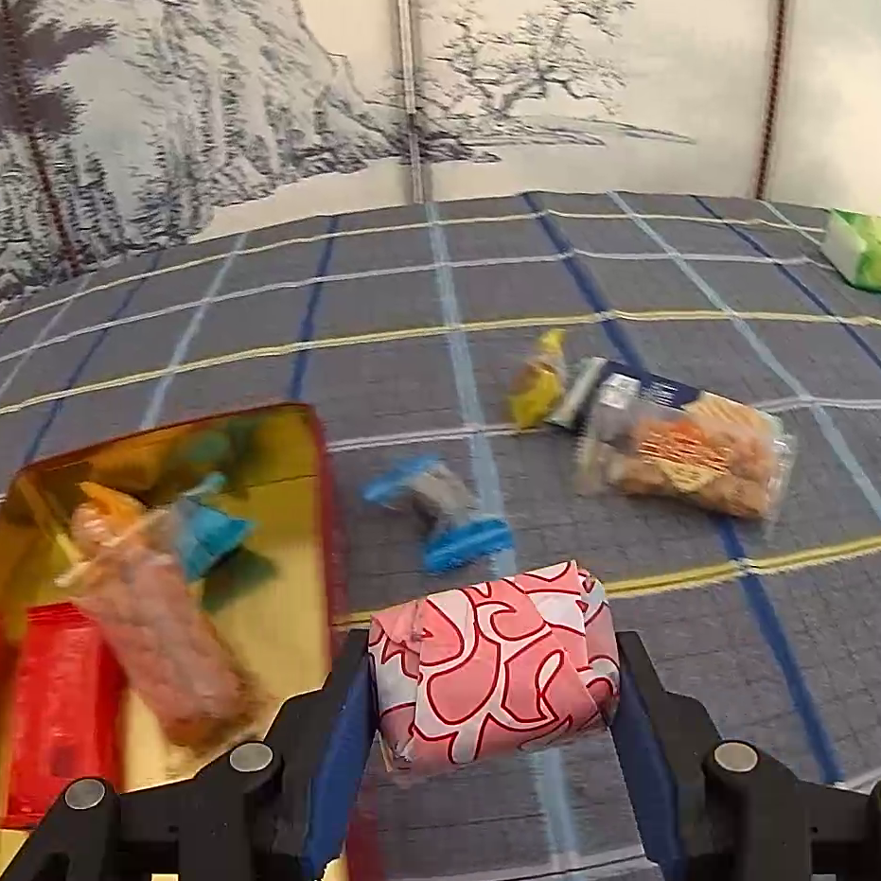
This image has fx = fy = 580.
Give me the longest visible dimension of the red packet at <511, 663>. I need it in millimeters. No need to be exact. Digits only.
45
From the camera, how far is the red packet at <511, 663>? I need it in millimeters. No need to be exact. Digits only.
101
